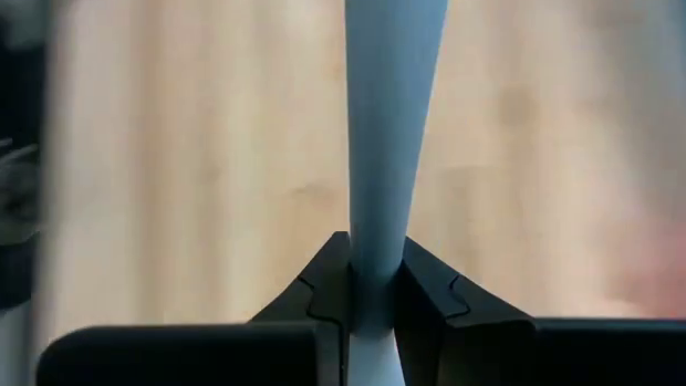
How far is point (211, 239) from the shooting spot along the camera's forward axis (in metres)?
0.28

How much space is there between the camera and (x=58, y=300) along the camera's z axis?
27.3 cm

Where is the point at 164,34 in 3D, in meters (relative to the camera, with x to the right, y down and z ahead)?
(-0.155, -0.137, 0.307)

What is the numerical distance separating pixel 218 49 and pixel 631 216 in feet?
1.20

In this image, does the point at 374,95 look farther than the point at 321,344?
Yes

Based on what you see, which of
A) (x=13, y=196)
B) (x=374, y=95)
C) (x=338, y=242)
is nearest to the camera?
(x=374, y=95)

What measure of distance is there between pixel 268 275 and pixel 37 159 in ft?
0.70

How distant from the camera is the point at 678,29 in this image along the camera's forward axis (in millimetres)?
313

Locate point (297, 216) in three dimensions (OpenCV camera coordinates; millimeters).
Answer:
(-36, 18, 285)

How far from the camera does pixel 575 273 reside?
0.921 feet

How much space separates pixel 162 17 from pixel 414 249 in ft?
1.07

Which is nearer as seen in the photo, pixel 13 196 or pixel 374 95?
pixel 374 95

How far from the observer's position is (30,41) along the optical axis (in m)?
0.30

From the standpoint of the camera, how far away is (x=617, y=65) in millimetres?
308

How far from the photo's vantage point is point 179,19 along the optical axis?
0.31 metres

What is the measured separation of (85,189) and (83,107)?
7.0 centimetres

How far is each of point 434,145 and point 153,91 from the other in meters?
0.24

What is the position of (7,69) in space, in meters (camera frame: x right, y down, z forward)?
(-0.286, -0.105, 0.300)

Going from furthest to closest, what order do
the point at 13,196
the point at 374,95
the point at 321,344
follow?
the point at 13,196 → the point at 374,95 → the point at 321,344

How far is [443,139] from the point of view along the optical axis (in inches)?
11.65

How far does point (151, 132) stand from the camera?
0.965 ft

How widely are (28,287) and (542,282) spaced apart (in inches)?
15.64
